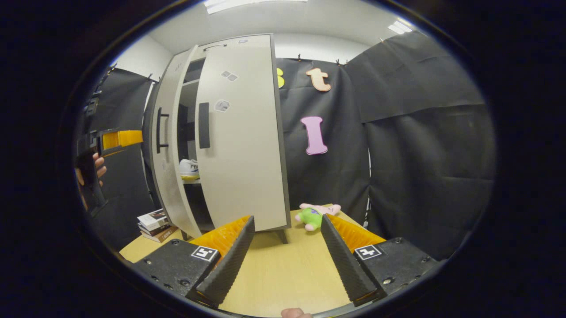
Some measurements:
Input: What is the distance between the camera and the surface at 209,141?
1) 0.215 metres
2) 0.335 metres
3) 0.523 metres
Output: 2
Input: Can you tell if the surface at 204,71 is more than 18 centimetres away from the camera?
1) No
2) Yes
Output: 2
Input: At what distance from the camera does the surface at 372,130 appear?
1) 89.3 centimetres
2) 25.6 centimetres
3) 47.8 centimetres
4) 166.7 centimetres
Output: 1
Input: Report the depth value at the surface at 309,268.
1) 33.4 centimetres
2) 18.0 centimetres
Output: 1
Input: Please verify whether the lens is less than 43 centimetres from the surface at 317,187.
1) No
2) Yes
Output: 1
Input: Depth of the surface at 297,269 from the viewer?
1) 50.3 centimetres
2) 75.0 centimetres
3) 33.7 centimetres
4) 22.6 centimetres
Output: 3
